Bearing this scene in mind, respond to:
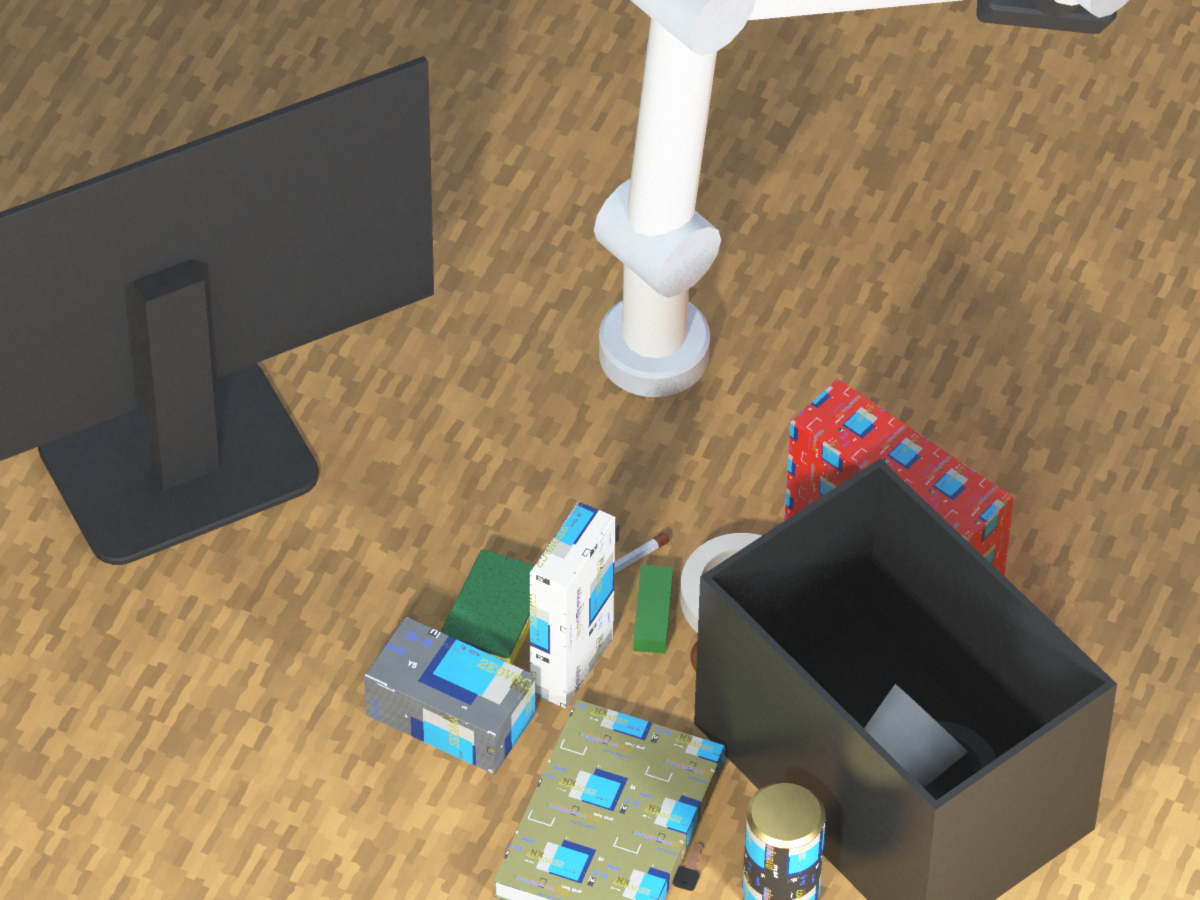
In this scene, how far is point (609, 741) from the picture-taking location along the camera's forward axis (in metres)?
4.520

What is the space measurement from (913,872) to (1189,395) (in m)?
0.659

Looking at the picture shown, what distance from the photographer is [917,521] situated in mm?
4454

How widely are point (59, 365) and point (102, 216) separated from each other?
18.1cm

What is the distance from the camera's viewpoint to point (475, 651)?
4.532m

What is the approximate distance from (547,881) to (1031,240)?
33.71 inches

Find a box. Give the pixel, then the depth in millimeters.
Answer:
[450, 695], 4503 millimeters

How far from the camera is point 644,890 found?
4428mm

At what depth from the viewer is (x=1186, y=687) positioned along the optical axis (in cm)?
459.0

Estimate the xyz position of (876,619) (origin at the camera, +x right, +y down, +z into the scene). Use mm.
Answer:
(245, 150, 4620)

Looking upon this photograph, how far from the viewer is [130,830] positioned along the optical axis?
448.9 cm

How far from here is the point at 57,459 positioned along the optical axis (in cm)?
471.8

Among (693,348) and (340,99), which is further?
(693,348)

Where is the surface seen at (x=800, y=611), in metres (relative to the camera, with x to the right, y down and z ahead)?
(0.174, 0.140, 4.540)

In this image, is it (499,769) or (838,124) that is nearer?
(499,769)

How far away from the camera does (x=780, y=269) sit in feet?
15.987

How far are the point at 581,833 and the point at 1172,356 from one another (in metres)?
0.768

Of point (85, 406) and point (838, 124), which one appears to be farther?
point (838, 124)

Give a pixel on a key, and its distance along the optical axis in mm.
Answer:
(689, 871), 4465 mm
